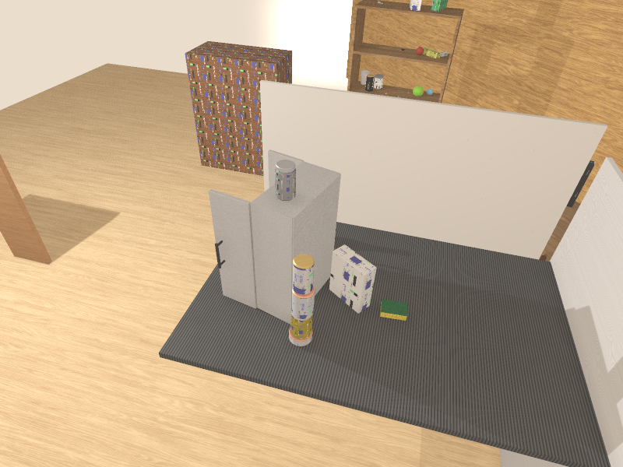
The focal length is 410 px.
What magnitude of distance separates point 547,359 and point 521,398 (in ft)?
0.71

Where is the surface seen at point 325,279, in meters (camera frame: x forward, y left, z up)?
(1.686, -0.056, -0.191)

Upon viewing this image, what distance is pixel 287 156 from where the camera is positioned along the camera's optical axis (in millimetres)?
1517

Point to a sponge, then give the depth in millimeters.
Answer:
(393,310), 1557 millimeters

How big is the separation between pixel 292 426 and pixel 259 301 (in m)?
0.91

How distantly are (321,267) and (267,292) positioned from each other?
0.24 metres

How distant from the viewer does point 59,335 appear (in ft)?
8.09

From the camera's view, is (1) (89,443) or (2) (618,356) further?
(1) (89,443)

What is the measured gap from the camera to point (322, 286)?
66.31 inches

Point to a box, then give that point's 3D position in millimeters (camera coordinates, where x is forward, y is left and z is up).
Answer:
(352, 278), at (1515, -152, -166)

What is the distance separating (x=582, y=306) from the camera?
1.50 m

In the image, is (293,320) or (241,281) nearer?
(293,320)

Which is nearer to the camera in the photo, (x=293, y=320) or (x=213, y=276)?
(x=293, y=320)

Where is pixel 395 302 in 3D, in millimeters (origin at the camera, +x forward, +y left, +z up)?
(1589, -325, -268)

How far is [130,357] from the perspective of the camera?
2362 millimetres

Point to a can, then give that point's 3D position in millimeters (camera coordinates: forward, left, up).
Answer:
(303, 304), at (1314, 26, -229)

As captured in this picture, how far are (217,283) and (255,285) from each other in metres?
0.25

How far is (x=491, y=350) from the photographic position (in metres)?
1.47

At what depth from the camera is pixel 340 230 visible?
78.03 inches

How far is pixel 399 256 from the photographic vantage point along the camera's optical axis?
1851mm

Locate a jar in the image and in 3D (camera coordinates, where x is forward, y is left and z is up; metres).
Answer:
(285, 180), at (1.235, 0.079, 0.161)
